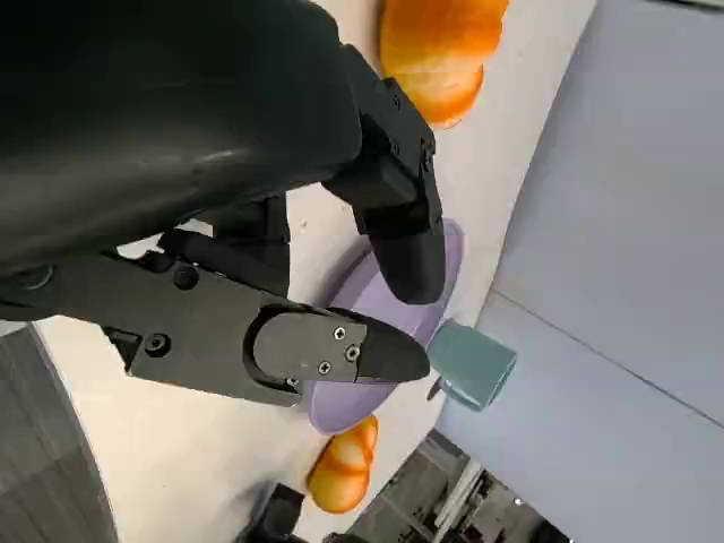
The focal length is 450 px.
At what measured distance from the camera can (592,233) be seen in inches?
21.13

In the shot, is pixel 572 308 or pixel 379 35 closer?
pixel 379 35

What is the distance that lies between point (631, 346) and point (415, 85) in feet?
1.61

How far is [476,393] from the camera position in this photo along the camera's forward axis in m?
0.53

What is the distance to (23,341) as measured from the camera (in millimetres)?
906

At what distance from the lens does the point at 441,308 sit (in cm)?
43.5

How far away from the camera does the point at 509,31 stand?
34.1cm

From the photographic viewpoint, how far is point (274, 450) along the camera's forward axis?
35.6 cm

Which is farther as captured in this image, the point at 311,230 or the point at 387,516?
the point at 387,516

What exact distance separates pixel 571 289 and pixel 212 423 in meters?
0.48

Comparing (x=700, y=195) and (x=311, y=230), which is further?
(x=700, y=195)

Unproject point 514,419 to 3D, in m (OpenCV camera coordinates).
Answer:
(0.243, 0.244, 0.741)

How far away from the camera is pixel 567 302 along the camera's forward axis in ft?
1.95

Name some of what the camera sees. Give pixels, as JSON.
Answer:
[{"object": "plate", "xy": [451, 266]}]

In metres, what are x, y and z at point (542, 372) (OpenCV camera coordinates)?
(0.261, 0.150, 0.667)

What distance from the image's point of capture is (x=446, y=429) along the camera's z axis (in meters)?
0.88

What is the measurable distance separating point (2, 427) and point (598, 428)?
116.8 cm

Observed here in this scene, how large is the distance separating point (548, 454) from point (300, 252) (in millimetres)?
640
